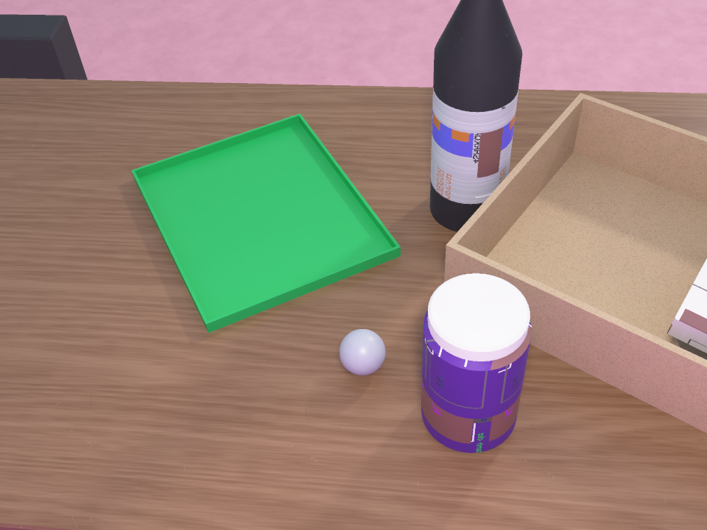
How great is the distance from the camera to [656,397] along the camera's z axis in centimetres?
69.1

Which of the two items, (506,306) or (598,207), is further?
(598,207)

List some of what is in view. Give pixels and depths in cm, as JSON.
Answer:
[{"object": "ball", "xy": [362, 352], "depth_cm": 70.7}]

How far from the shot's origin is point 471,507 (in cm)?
64.7

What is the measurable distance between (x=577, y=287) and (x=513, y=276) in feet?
0.368

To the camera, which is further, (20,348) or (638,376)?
(20,348)

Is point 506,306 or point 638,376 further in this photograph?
point 638,376

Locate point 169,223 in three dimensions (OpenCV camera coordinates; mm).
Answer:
(-190, -43, 870)

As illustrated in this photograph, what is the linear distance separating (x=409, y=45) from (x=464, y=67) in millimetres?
1749

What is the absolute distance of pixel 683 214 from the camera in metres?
0.844

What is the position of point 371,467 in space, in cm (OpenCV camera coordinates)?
(1.4, 16.2, 67.4)

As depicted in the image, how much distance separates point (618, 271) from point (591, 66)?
5.352ft

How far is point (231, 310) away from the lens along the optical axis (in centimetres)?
78.7

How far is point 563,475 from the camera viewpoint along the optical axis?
2.172ft

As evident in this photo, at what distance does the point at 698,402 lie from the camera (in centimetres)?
66.4

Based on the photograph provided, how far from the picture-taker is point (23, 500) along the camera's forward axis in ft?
2.194

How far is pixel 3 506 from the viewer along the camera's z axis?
2.186ft

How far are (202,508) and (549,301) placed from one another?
32.4cm
